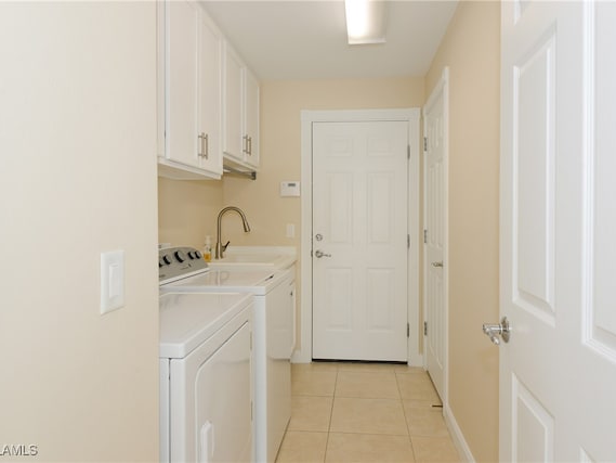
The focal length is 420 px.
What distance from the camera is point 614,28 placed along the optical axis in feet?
2.06

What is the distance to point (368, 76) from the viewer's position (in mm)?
3419

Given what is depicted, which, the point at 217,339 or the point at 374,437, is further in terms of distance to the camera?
the point at 374,437

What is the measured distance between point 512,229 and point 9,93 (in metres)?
1.03

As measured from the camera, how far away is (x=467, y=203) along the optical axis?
2.08 meters

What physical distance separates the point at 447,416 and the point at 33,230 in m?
2.50

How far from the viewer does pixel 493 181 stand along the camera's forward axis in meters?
1.71

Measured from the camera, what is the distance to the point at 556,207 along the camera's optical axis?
804mm

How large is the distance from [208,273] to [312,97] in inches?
73.2

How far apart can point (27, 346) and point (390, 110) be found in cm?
327

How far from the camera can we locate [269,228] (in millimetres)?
3592

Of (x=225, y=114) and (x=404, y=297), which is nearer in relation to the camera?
(x=225, y=114)

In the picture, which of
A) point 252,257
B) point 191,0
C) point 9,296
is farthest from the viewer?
point 252,257

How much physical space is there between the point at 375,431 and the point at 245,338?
1255 millimetres

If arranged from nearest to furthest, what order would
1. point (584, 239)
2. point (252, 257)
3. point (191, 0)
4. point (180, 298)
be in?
1. point (584, 239)
2. point (180, 298)
3. point (191, 0)
4. point (252, 257)

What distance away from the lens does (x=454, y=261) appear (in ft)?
7.78

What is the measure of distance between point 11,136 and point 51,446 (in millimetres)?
461

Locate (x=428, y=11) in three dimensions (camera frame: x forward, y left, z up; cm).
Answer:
(234, -66, 121)

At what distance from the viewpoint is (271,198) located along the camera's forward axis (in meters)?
3.59

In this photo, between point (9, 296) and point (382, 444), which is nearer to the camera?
point (9, 296)

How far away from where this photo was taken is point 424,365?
3.44 metres

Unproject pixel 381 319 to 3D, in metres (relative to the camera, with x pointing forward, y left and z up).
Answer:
(3.55, -0.62, -0.74)

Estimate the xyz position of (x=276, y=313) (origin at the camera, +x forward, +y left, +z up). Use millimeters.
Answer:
(2141, 159, -416)
